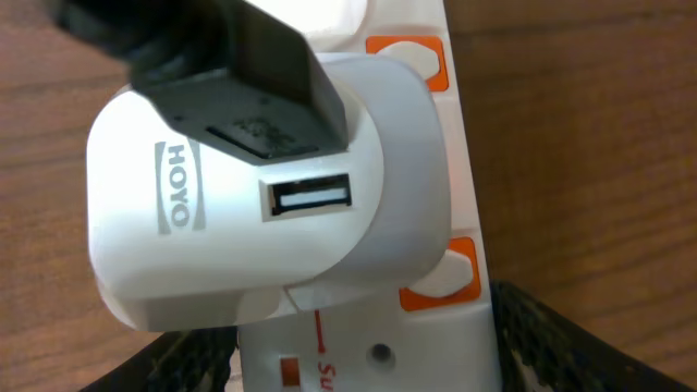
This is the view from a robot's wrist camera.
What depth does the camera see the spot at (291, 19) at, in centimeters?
8.8 centimeters
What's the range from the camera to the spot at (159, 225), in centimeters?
6.2 centimeters
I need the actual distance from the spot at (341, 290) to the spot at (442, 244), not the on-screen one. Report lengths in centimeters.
1.9 centimeters
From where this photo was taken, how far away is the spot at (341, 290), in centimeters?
6.1 centimeters
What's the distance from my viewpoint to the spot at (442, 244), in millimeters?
60 millimeters
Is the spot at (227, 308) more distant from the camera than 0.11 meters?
no
